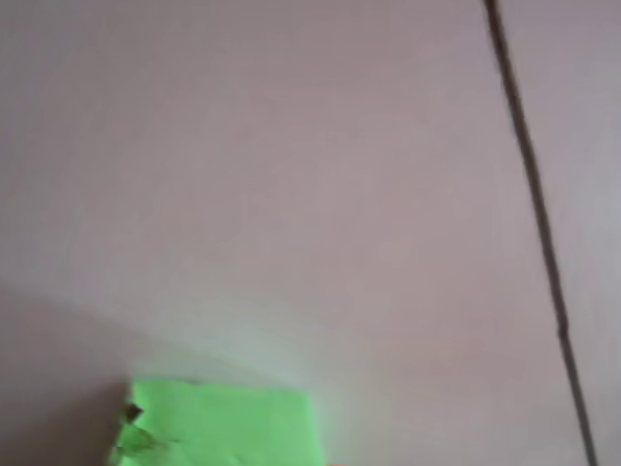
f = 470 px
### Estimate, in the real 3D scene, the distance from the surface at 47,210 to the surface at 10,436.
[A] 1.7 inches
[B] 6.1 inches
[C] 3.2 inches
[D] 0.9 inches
A

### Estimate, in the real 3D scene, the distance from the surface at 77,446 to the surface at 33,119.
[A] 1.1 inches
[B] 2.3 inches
B

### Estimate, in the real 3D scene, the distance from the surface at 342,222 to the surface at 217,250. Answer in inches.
0.9 inches

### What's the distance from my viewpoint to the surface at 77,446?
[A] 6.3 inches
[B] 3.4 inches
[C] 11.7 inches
B

